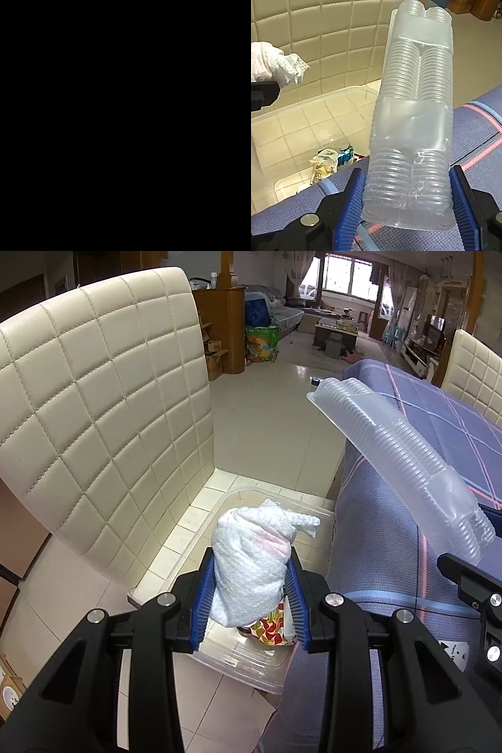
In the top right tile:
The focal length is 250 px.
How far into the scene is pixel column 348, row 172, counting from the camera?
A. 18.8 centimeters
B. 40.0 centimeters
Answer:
A
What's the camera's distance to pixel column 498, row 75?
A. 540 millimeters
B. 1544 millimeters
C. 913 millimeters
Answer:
B
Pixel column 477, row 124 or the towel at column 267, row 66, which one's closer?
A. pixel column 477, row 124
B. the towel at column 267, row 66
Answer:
B
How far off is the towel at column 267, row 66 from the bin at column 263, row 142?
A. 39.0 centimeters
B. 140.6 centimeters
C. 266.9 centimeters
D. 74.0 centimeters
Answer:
A
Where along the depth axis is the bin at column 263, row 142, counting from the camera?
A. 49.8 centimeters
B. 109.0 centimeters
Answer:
A
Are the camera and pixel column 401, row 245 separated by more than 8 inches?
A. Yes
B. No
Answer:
B
